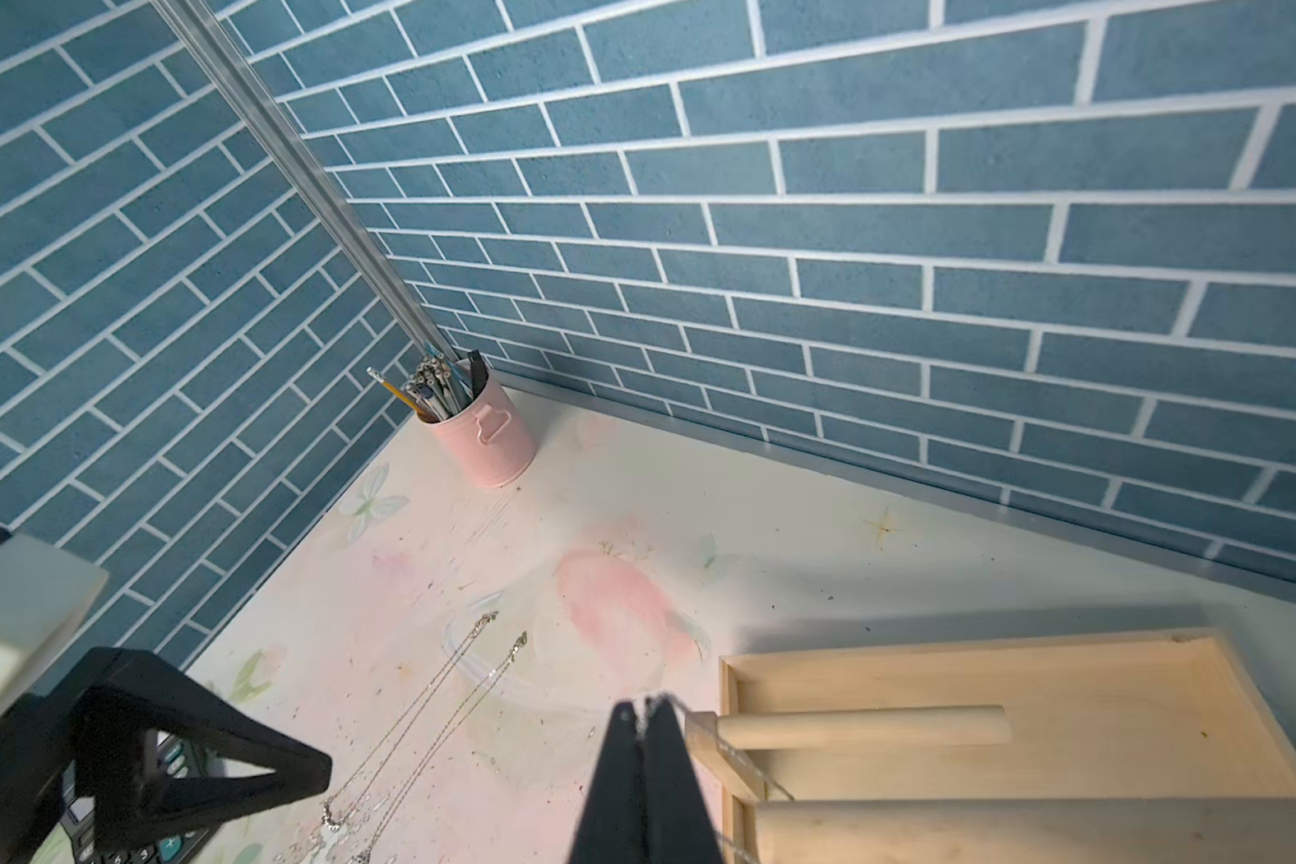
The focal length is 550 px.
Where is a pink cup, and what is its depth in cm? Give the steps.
Pixel: (487, 436)
Opposite edges: (458, 461), (518, 413)
Size in pixels = √((518 − 458)² + (461 − 413)²) = 77 px
Actual size ≈ 8.4 cm
Depth = focal length × actual size / size in pixels = 550 × 8.4 / 77 = 60.0 cm
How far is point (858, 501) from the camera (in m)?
0.50
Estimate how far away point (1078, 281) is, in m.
0.31
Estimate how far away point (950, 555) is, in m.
0.44
